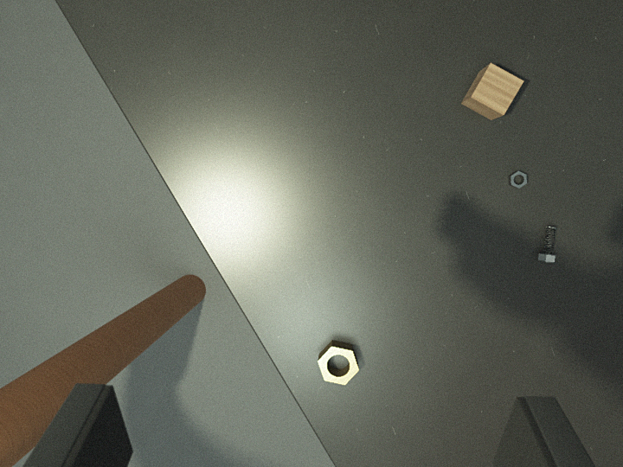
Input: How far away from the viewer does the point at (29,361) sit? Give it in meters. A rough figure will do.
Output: Maybe 1.36 m.
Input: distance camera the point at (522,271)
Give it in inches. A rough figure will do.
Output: About 16 in.
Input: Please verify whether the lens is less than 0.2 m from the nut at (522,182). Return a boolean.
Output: False
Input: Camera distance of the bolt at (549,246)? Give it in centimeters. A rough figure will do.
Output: The depth is 38 cm.
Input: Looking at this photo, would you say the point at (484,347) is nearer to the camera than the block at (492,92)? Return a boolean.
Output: False
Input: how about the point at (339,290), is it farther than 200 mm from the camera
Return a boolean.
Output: True
